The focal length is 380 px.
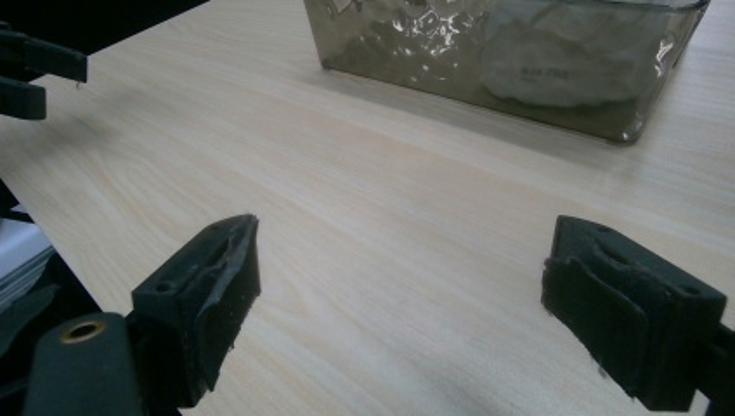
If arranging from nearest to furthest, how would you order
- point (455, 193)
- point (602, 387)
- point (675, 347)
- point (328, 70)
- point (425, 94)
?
point (675, 347) → point (602, 387) → point (455, 193) → point (425, 94) → point (328, 70)

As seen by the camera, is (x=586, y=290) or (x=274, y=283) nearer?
(x=586, y=290)

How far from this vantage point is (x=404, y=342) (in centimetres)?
16.3

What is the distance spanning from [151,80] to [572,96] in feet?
1.29

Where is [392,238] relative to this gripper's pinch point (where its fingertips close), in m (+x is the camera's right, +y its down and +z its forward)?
(0.005, 0.010, 0.090)

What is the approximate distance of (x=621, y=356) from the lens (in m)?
0.07

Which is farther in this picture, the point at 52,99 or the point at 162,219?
the point at 52,99

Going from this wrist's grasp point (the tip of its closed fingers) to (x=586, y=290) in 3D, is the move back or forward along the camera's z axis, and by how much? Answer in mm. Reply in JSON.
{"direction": "back", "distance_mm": 31}

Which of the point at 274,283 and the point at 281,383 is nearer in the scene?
the point at 281,383

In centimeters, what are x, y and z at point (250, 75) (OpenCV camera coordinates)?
(-11.2, -12.8, 36.3)

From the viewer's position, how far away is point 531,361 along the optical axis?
0.490 ft

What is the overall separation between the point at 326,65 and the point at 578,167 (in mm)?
226

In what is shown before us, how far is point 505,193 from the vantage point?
21.1cm

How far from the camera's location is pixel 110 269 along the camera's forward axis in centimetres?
21.8

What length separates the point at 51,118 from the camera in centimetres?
36.5

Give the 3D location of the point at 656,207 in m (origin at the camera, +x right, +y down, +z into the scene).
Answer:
(0.146, 0.000, 0.189)

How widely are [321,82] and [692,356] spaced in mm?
315

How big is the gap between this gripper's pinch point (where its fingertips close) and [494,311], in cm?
8.2

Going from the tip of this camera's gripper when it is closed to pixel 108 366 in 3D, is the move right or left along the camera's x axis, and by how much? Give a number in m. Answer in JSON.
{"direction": "left", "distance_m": 0.046}

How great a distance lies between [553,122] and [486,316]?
0.469ft

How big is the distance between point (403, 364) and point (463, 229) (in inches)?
3.04

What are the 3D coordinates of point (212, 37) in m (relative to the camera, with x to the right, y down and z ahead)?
(-0.184, -0.203, 0.447)

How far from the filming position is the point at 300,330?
0.17 m

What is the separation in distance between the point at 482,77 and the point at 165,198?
22.7cm

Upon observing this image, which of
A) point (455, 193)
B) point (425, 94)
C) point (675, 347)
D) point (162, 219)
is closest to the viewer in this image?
point (675, 347)

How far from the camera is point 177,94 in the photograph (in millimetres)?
360

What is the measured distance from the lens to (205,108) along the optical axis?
33.2cm
